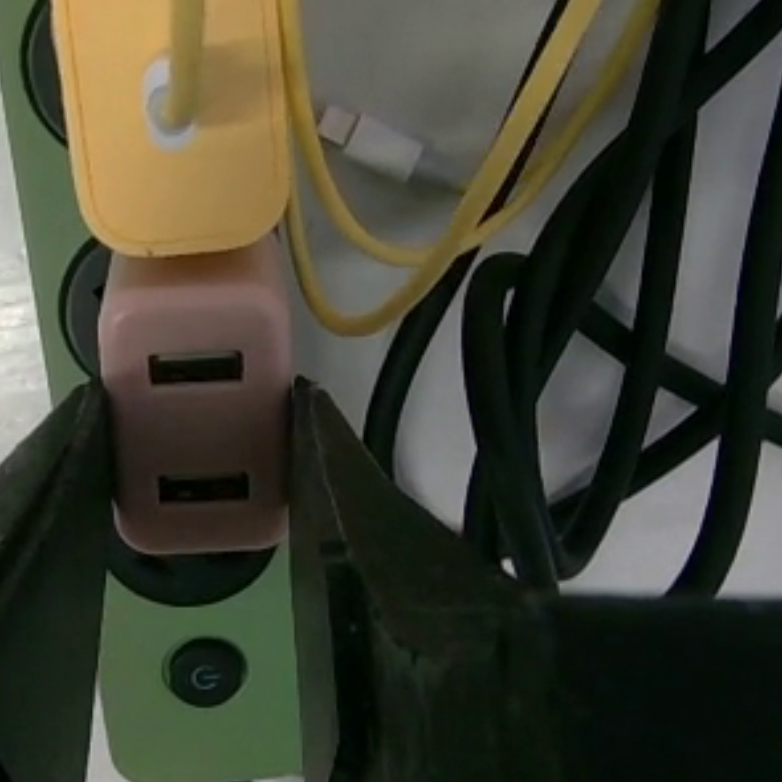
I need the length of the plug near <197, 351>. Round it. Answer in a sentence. Measured end to end, the plug near <197, 351> is approximately 4 centimeters.
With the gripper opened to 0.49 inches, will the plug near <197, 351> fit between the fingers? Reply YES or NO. NO.
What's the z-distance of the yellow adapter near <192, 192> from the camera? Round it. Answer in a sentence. From the lens, the yellow adapter near <192, 192> is about 13 centimeters away.
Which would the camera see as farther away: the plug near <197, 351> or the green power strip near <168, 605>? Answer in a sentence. Of the two, the plug near <197, 351> and the green power strip near <168, 605>, the farther is the green power strip.
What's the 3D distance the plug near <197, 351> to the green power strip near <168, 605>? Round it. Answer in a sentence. The green power strip near <168, 605> lies at a distance from the plug near <197, 351> of about 9 centimeters.
